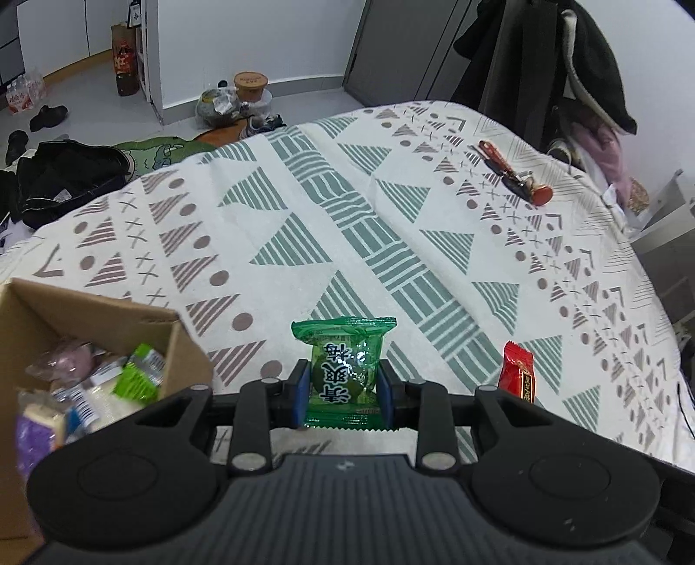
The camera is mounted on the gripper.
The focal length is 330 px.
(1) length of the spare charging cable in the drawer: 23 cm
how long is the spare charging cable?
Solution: the spare charging cable is 23 cm long.
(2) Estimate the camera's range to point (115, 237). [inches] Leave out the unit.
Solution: 10.4
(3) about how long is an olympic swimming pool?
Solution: an olympic swimming pool is 50 metres long.
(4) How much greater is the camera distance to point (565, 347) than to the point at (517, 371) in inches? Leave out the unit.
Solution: 5.3
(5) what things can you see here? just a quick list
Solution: gripper, green packet, red packet, cardboard box with packets, patterned tablecloth, bottle, dark clothes
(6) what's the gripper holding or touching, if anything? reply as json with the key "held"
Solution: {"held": "green packet"}
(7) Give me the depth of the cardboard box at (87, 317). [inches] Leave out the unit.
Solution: 6.2
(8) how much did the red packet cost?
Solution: i can't tell its price from a photo.
